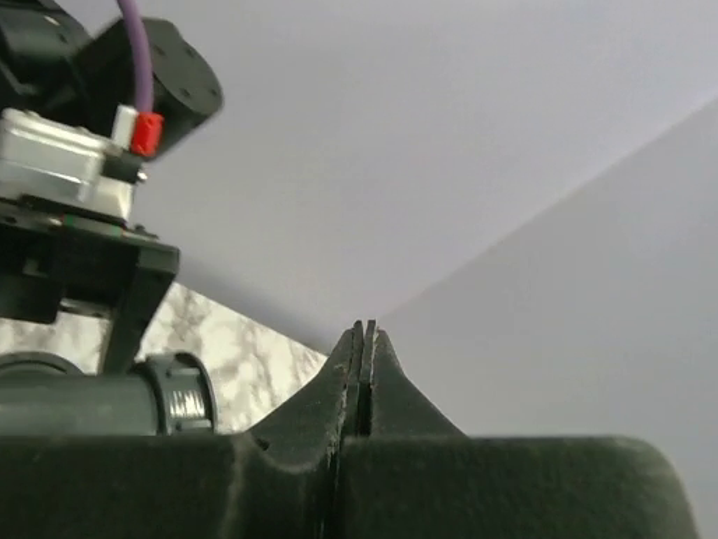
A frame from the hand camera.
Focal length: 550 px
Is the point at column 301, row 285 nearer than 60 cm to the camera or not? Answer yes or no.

no

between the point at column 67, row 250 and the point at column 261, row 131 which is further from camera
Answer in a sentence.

My answer is the point at column 261, row 131.

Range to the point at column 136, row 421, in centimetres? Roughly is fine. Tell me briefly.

22 cm.

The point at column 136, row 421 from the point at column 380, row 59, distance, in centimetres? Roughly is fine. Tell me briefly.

Roughly 62 cm in a straight line.

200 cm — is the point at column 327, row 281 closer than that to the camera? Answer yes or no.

yes

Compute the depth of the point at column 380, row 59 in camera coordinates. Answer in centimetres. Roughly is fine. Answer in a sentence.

The depth is 73 cm.

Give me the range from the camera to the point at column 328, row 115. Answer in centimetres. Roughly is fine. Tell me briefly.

About 78 cm from the camera.

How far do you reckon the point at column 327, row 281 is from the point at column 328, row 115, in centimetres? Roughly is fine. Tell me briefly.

Straight line: 36 cm.

